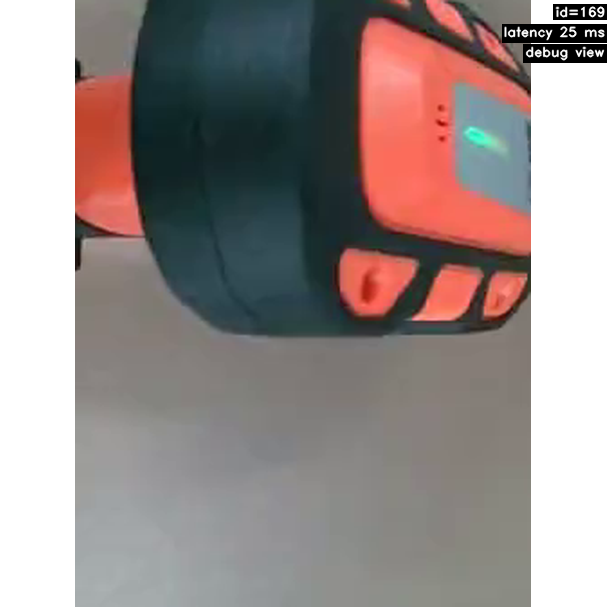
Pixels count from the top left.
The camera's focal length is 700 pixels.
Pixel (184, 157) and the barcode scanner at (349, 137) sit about 2.5 cm from each other.
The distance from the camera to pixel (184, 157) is 9.9 cm.
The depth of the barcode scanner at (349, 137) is 10.1 cm.
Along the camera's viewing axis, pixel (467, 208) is 12.8 cm out.
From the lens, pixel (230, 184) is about 9.8 cm away.
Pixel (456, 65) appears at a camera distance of 12.4 cm.
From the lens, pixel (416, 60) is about 11.2 cm away.
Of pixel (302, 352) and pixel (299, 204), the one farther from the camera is pixel (302, 352).
